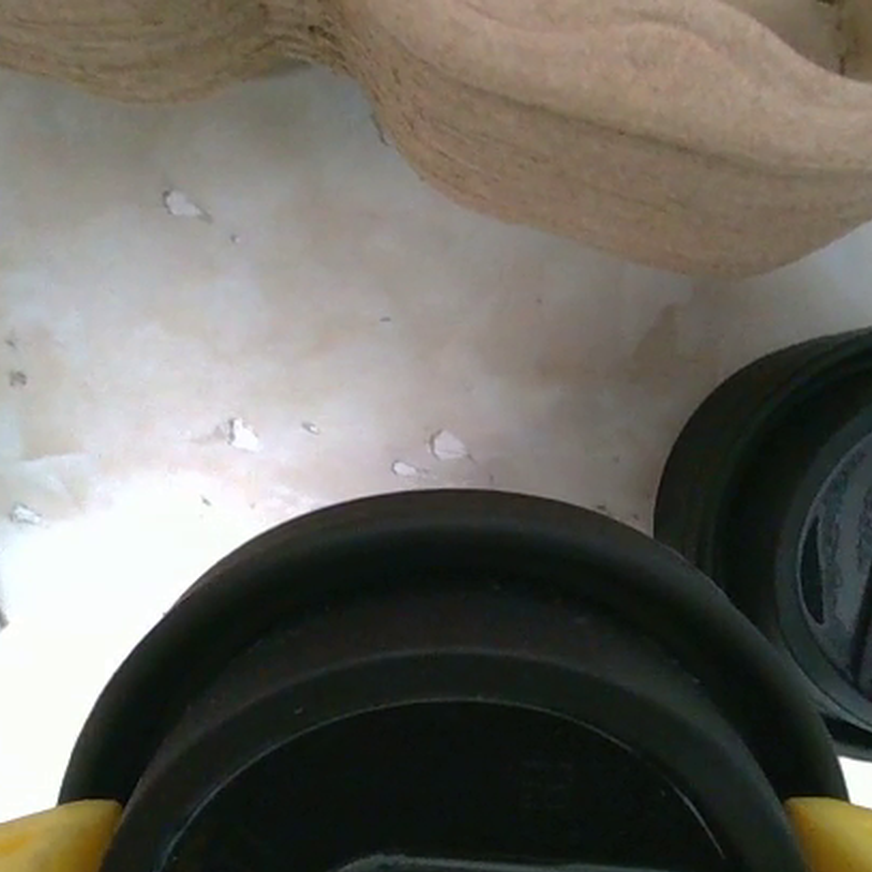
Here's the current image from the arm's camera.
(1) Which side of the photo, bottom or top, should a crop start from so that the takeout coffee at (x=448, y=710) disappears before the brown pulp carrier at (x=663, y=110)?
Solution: bottom
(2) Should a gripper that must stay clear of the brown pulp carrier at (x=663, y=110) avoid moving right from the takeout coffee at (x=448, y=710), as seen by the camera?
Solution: yes
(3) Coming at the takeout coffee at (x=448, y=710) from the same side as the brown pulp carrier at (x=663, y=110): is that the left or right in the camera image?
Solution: right
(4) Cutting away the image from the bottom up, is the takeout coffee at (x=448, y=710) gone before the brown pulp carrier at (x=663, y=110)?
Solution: yes
